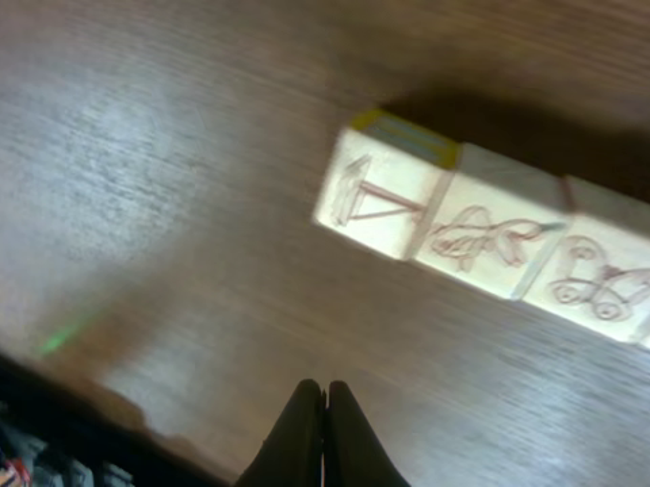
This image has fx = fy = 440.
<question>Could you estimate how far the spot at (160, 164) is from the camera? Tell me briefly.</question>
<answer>183 mm, roughly.</answer>
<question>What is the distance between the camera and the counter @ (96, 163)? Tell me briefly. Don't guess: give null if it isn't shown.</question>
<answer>Roughly 195 mm.</answer>
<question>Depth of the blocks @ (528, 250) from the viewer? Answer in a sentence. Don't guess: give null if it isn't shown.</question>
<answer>It's 112 mm away.</answer>
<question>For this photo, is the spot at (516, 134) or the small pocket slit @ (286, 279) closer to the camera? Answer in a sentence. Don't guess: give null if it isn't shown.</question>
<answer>null</answer>
